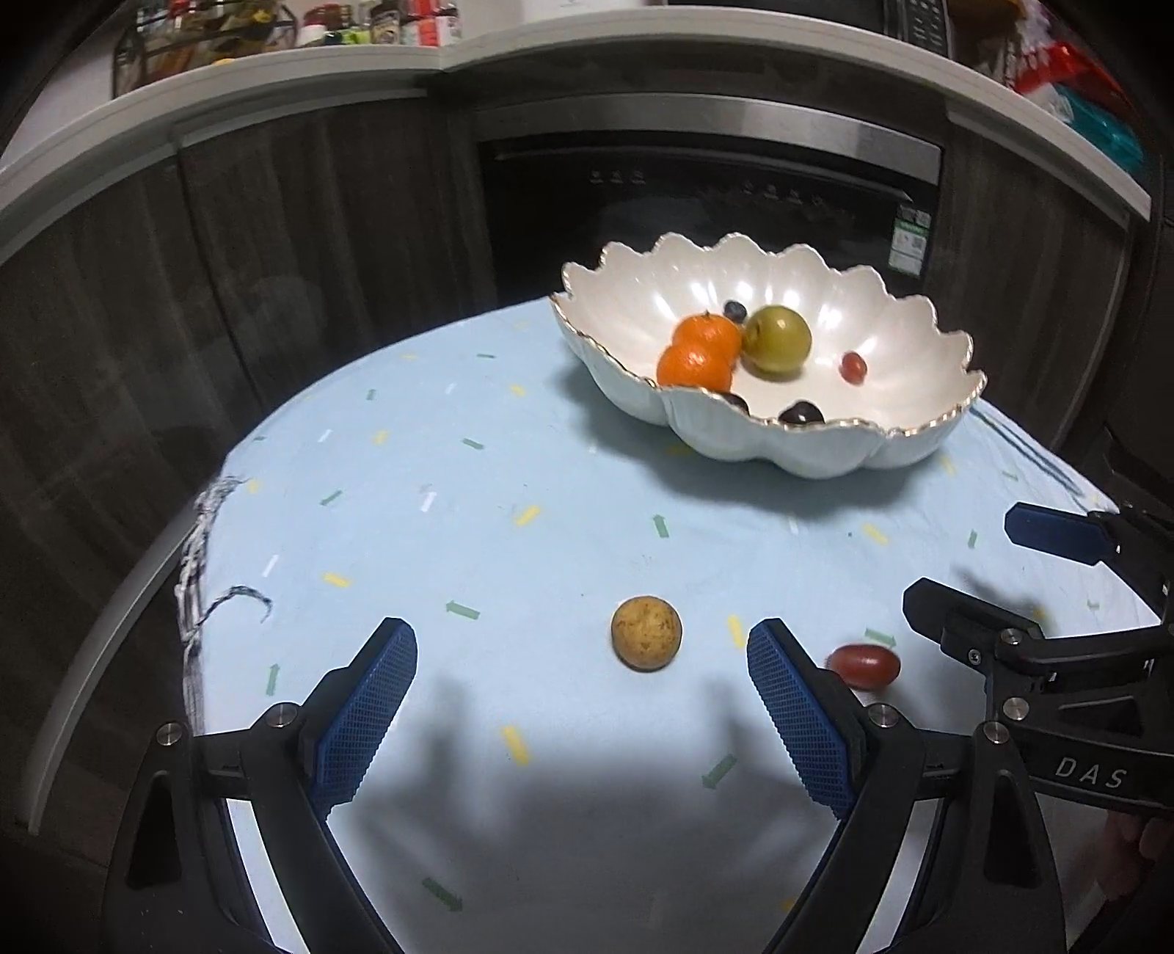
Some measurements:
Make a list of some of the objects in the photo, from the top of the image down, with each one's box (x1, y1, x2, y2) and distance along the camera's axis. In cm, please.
1. black built-in oven: [478, 93, 941, 305]; 47.1 cm
2. white scalloped bowl: [551, 233, 986, 478]; 26.2 cm
3. green round fruit: [742, 305, 812, 374]; 25.5 cm
4. red grape: [839, 351, 867, 385]; 26.5 cm
5. dark blueberry: [779, 401, 825, 425]; 21.7 cm
6. brown round longan: [610, 596, 682, 671]; 15.0 cm
7. red grape: [826, 644, 900, 691]; 13.5 cm

